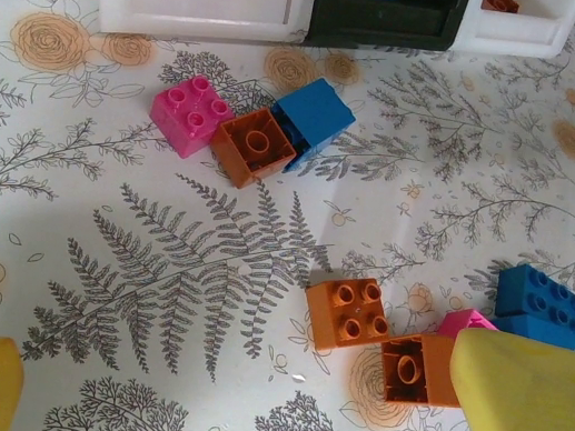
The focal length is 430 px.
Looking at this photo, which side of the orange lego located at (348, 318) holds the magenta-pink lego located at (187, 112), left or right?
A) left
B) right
A)
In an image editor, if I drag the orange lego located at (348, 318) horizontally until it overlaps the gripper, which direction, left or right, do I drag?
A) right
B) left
B)
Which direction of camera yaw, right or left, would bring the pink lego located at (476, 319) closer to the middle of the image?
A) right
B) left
A)
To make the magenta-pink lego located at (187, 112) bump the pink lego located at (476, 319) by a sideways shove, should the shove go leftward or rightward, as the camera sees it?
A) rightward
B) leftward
A)
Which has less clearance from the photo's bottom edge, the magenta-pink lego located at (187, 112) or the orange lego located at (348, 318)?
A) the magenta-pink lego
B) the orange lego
B)
